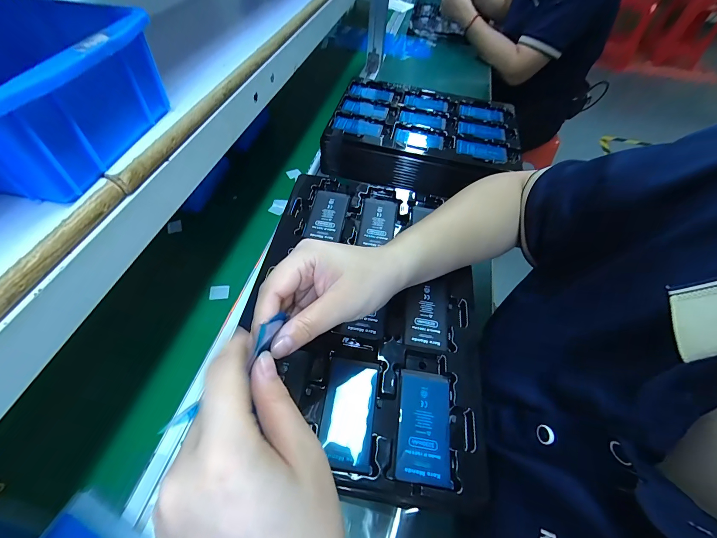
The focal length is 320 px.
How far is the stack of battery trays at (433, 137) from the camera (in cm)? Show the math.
Edges: (322, 132), (521, 169)
True size ≈ 37.7 cm
Size in pixels = √((521 - 322)² + (169 - 132)²) = 202 px
Depth = focal length × true size / size in pixels = 320 × 37.7 / 202 = 59.7 cm
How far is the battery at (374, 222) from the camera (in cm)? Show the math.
Edges: (380, 199), (372, 246)
True size ≈ 6.0 cm
Size in pixels = √((380 - 372)² + (246 - 199)²) = 48 px
Depth = focal length × true size / size in pixels = 320 × 6.0 / 48 = 40.0 cm
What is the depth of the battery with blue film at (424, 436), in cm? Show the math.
Edges: (430, 373), (423, 485)
True size ≈ 9.3 cm
Size in pixels = √((430 - 423)² + (485 - 373)²) = 112 px
Depth = focal length × true size / size in pixels = 320 × 9.3 / 112 = 26.6 cm
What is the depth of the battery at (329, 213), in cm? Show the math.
Edges: (333, 192), (320, 239)
True size ≈ 6.2 cm
Size in pixels = √((333 - 320)² + (239 - 192)²) = 49 px
Depth = focal length × true size / size in pixels = 320 × 6.2 / 49 = 40.5 cm
